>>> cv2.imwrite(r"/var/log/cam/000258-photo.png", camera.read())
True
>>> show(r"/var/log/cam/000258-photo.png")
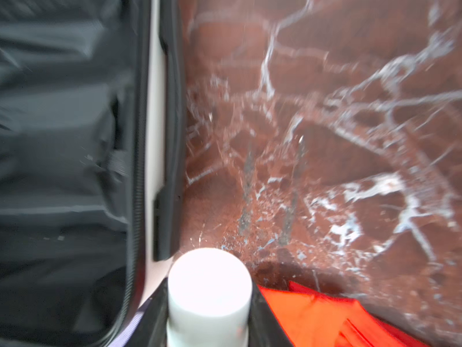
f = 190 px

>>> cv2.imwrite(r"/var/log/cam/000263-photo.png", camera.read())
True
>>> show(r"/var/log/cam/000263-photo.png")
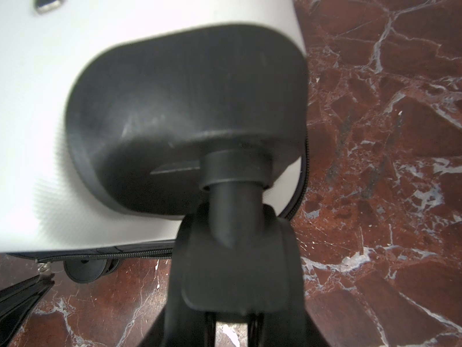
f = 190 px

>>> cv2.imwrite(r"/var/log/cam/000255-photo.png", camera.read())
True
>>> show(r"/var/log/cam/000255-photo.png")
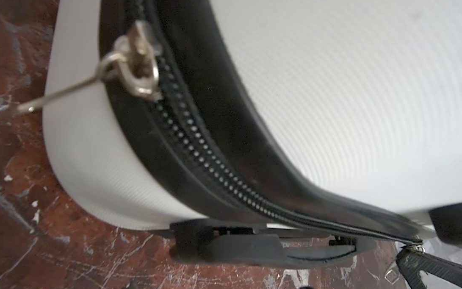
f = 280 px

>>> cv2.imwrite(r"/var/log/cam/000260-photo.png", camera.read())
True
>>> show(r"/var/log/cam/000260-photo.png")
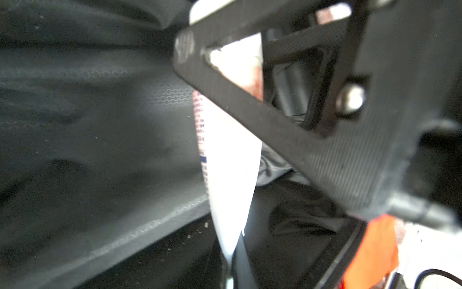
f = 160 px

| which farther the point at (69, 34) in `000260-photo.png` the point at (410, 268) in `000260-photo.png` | the point at (410, 268) in `000260-photo.png` |
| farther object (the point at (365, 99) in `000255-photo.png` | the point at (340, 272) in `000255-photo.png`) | the point at (340, 272) in `000255-photo.png` |
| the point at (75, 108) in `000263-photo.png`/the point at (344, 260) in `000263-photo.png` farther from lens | the point at (344, 260) in `000263-photo.png` |
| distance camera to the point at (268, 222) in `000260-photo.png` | 21.4 centimeters |
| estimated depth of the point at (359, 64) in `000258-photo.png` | 22.7 centimeters |
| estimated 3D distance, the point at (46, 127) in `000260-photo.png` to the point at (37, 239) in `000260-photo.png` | 8.5 centimeters |
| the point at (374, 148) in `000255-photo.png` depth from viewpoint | 6.7 centimeters |
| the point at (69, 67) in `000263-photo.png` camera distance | 6.7 centimeters |
